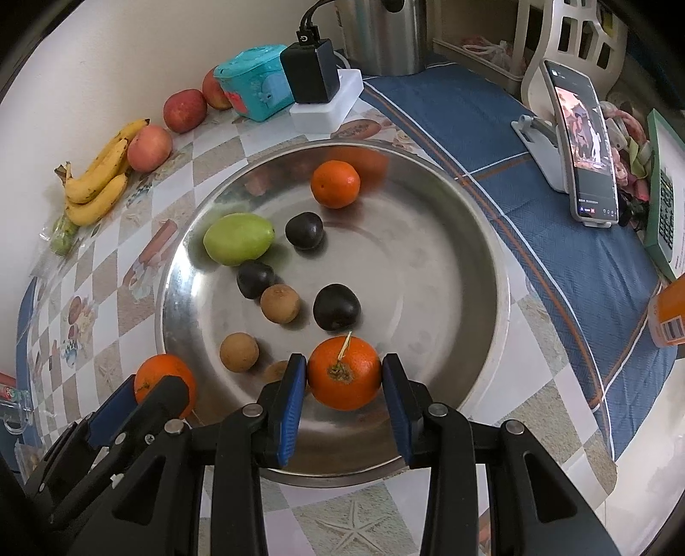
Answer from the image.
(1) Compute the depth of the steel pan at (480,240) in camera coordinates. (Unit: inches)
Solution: 5.6
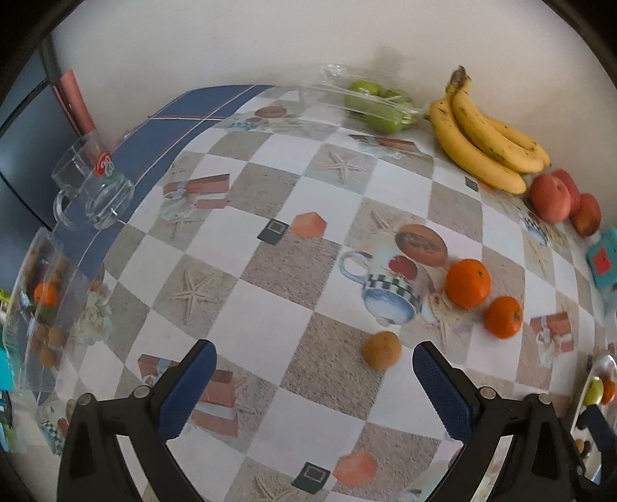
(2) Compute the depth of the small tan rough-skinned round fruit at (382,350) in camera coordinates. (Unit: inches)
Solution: 5.5
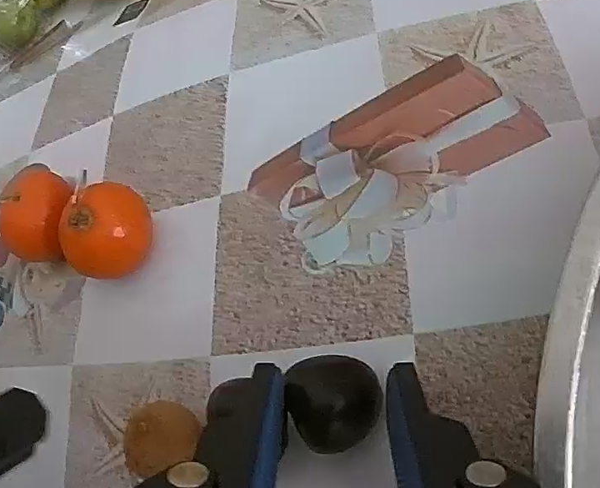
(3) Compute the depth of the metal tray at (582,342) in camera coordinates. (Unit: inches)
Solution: 3.7
